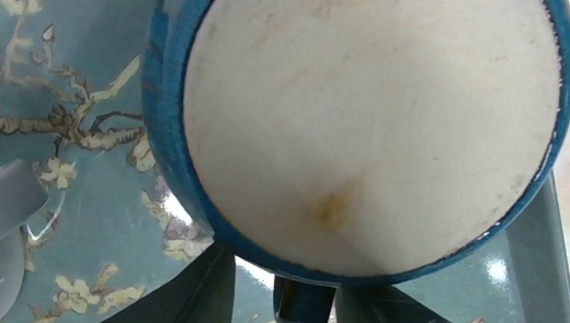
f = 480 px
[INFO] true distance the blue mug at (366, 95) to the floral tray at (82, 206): 11.0 centimeters
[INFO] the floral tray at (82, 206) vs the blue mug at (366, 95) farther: the floral tray
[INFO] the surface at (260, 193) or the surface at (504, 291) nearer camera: the surface at (260, 193)
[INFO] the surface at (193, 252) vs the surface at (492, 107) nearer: the surface at (492, 107)
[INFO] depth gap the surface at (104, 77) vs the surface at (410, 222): 5.0 centimeters
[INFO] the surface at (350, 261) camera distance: 9.1 centimeters
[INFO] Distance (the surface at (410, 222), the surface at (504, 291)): 10.5 centimeters
